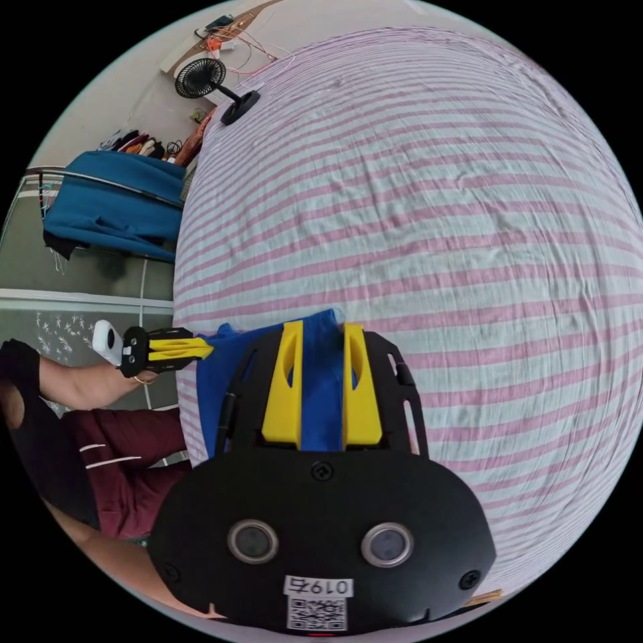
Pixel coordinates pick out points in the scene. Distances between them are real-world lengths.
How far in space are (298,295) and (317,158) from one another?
0.229 meters

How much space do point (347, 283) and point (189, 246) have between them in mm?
468

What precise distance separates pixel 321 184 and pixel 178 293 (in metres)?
0.461

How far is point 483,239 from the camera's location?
0.462 feet

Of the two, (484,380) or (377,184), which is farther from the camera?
(377,184)

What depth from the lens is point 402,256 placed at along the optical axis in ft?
0.602

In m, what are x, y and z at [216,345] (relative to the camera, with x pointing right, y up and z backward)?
(-0.186, -0.031, -0.295)

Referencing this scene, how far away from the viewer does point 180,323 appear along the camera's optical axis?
1.364ft

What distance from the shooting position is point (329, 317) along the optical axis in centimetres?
20.3

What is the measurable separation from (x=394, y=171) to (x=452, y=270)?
0.489ft

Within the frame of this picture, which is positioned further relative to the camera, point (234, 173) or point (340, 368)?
point (234, 173)

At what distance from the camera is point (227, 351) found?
0.282 metres

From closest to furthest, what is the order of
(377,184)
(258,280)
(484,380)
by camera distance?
(484,380) < (377,184) < (258,280)

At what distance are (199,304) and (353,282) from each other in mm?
354

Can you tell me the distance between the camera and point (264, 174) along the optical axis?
0.924 feet

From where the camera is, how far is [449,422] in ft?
0.499

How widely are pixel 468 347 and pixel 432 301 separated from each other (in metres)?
0.059

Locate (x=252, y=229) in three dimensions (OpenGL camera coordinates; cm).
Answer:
(-12.4, 17.2, -29.0)

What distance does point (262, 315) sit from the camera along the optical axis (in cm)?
27.2

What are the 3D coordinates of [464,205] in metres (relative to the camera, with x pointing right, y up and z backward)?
(0.156, 0.135, -0.147)

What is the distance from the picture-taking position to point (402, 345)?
182mm

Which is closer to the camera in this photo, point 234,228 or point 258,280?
point 258,280

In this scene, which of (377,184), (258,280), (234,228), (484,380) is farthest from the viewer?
(234,228)
